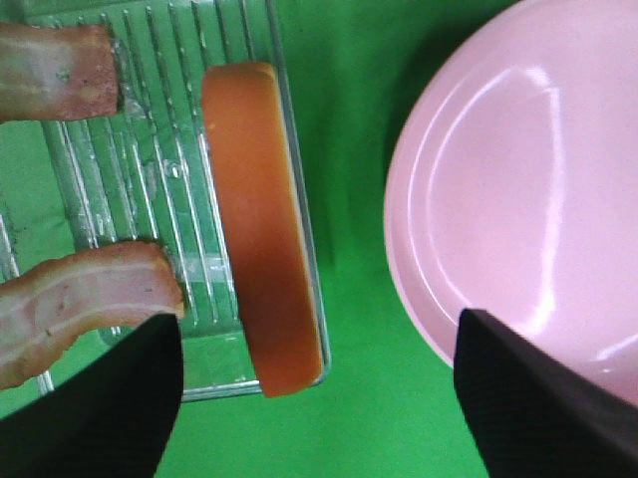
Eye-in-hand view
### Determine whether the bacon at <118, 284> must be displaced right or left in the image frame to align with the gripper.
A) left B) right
B)

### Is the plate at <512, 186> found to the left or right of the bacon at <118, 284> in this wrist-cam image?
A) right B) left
A)

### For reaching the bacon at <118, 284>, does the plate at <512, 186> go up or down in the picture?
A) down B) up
A)

